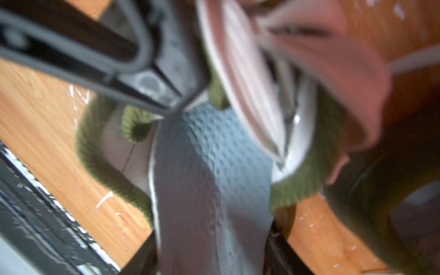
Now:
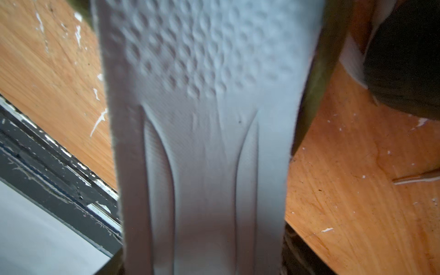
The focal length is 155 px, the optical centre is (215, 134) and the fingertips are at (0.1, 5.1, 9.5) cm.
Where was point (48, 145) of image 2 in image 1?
[54, 209]
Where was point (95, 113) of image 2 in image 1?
[104, 190]
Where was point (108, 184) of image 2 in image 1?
[104, 249]
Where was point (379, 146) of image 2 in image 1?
[345, 242]
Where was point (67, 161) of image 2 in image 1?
[69, 224]
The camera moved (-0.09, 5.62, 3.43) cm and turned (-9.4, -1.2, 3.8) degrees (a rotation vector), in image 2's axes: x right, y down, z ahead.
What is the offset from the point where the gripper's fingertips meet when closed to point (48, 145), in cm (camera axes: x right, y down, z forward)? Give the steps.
In image 1: (54, 209)
Lens distortion: small, but non-square pixels can throw off triangulation
Depth by eye: about 17.7 cm
Right of the camera = (x - centre x) * depth / focal length = (48 - 215) * 17.7 / 155 = -19.1 cm
Down from the camera = (y - centre y) * depth / focal length = (145 - 134) * 17.7 / 155 = 1.3 cm
Offset = (right, down, depth) - fingertips = (-19.1, 1.3, 17.7) - (0.1, 5.1, 9.5) = (-19.2, -3.8, 8.2) cm
Between the fingers? no
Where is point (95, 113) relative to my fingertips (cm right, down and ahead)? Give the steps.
In image 1: (104, 190)
Lens distortion: small, but non-square pixels can throw off triangulation
Depth by eye: about 14.9 cm
Right of the camera = (x - centre x) * depth / focal length = (95 - 215) * 14.9 / 155 = -11.5 cm
Down from the camera = (y - centre y) * depth / focal length = (113 - 134) * 14.9 / 155 = -2.0 cm
Offset = (right, down, depth) - fingertips = (-11.5, -2.0, 14.9) - (0.1, 5.1, 9.5) = (-11.6, -7.1, 5.4) cm
Between the fingers? no
